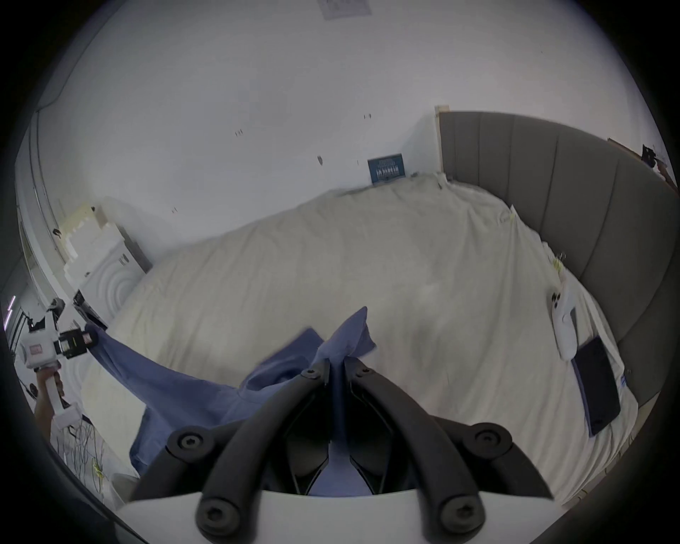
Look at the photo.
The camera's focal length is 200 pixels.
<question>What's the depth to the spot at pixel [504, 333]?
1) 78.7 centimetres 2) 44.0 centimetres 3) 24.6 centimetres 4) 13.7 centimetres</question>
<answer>3</answer>
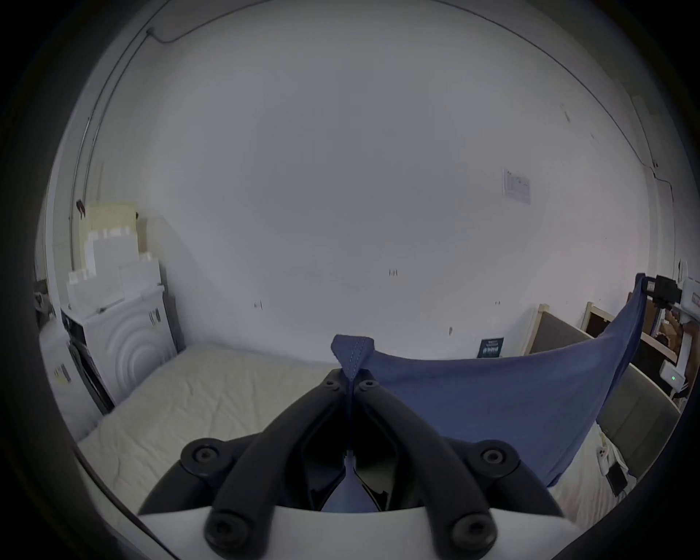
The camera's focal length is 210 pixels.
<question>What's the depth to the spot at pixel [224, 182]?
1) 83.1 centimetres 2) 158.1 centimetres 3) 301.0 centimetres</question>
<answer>1</answer>
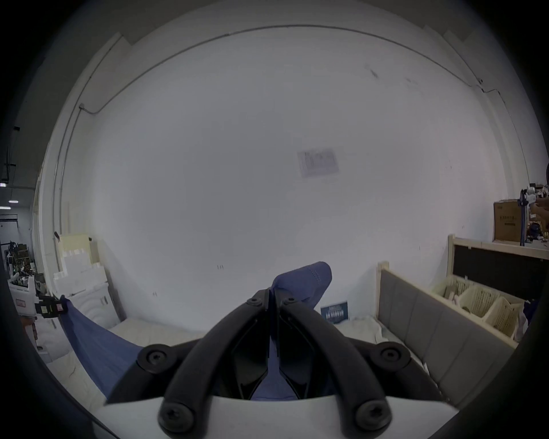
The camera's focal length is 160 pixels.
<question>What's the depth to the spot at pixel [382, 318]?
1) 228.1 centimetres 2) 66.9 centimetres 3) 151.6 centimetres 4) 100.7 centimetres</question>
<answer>2</answer>
